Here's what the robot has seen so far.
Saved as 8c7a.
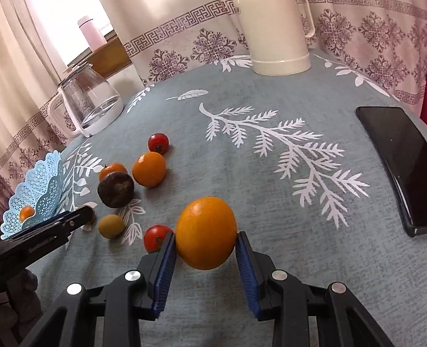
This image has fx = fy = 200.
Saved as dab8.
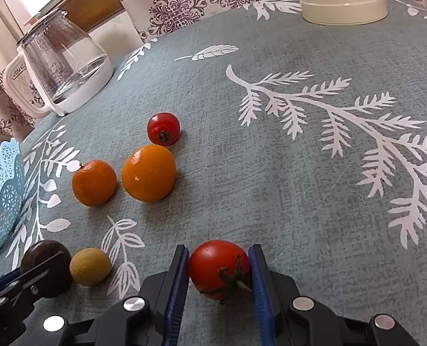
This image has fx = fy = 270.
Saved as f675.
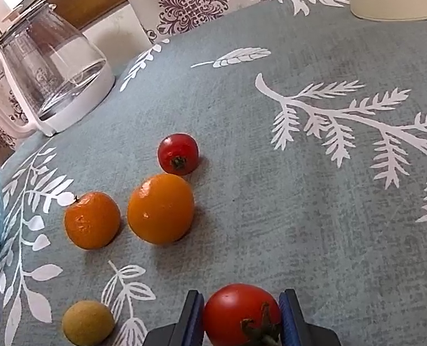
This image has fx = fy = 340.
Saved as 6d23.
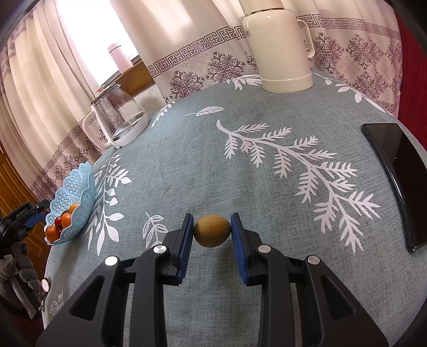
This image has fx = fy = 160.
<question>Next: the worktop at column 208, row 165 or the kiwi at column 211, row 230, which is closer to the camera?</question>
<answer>The kiwi.</answer>
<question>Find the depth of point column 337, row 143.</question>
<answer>About 14.9 cm.</answer>
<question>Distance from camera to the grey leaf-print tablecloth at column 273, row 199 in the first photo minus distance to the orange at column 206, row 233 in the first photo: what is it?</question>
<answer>About 5.3 cm.</answer>
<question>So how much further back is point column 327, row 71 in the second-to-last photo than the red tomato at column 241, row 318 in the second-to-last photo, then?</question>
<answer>About 15.0 cm.</answer>
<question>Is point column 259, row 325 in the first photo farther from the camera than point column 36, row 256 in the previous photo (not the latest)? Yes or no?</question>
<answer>No.</answer>
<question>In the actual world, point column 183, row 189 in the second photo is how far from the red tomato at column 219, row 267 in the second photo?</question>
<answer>About 8.6 cm.</answer>
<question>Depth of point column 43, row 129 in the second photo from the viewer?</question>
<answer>About 46.3 cm.</answer>
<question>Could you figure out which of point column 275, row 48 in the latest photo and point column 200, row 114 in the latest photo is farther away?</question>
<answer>Point column 200, row 114 in the latest photo.</answer>
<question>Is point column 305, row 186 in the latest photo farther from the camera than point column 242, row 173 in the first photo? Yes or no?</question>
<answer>No.</answer>
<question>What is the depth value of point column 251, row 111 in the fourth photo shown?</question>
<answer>About 26.5 cm.</answer>
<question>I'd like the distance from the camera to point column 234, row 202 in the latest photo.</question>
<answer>About 15.8 cm.</answer>
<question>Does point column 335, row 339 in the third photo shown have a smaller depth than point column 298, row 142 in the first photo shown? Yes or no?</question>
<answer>Yes.</answer>
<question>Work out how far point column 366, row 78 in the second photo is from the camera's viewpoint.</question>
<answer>About 18.7 cm.</answer>
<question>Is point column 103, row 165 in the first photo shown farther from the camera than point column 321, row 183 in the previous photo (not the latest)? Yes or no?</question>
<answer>Yes.</answer>
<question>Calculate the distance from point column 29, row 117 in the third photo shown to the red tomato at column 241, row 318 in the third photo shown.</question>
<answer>About 50.4 cm.</answer>
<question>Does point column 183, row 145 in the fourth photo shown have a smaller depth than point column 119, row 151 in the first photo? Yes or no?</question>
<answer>Yes.</answer>
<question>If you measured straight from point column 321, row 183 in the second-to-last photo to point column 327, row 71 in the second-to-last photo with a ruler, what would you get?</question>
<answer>About 12.3 cm.</answer>
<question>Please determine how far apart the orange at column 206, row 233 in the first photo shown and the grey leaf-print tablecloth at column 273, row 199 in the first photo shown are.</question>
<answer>About 7.5 cm.</answer>
